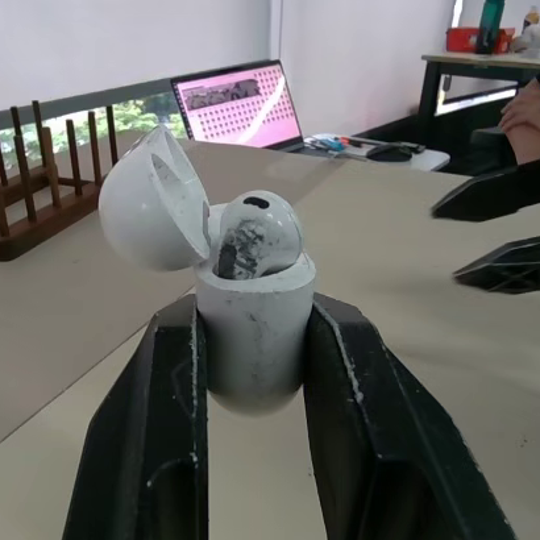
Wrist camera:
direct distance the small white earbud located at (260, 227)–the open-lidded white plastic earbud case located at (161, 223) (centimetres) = 1.6
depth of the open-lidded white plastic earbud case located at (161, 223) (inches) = 3.1
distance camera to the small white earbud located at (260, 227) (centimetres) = 8.4
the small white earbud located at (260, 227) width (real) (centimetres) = 1.3
